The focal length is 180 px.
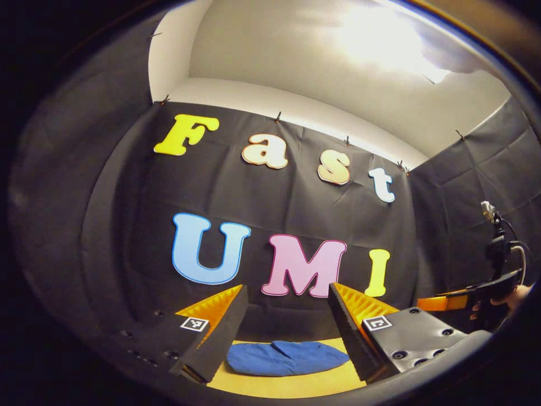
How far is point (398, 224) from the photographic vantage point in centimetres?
90.3

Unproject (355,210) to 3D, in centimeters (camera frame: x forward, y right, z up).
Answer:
(86.5, 44.1, -4.4)

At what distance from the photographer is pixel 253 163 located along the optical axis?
847 mm

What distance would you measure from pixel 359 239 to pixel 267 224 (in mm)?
472

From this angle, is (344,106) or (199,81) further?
(344,106)

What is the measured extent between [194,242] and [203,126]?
684 millimetres

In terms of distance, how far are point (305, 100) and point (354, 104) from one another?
1.854 feet

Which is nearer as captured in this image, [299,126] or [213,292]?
[213,292]

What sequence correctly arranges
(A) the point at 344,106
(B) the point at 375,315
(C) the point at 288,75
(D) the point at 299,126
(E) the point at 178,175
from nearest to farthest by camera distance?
(B) the point at 375,315 → (E) the point at 178,175 → (D) the point at 299,126 → (C) the point at 288,75 → (A) the point at 344,106

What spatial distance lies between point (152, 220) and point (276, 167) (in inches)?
25.54

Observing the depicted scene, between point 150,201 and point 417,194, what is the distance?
1657 millimetres

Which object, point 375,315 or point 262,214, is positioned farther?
point 262,214

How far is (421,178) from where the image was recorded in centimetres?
100.6

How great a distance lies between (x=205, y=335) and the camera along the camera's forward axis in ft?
0.194

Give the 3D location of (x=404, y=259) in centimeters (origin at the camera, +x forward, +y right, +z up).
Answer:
(81.8, 80.6, -38.5)

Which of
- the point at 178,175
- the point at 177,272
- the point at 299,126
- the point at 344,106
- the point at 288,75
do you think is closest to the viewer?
the point at 177,272

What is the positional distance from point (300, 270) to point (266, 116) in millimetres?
994

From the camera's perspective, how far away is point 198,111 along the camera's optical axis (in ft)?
2.935

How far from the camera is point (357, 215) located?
2.814 feet

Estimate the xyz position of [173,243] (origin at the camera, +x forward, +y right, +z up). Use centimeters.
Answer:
(66.0, -40.7, -18.6)

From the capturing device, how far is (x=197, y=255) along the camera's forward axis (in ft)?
2.184

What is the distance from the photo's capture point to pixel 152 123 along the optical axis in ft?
2.616

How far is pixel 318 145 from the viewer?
98.5 cm
